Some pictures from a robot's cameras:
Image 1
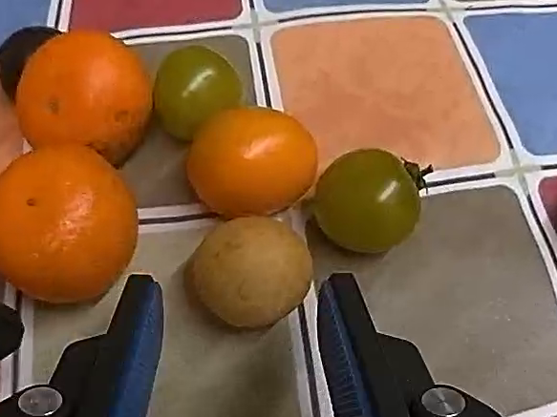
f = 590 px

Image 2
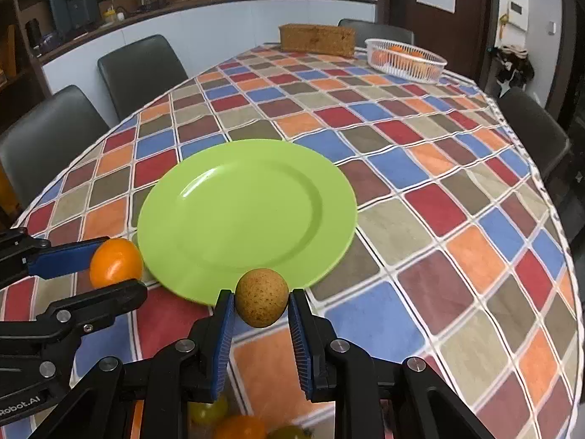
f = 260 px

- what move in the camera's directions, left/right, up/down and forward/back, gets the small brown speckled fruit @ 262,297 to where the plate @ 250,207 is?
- Left by 0.5 in, up by 2.0 in, forward by 6.1 in.
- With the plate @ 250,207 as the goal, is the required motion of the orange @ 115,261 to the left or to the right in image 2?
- Right.
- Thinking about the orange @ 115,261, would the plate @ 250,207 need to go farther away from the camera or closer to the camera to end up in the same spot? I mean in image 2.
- Closer.
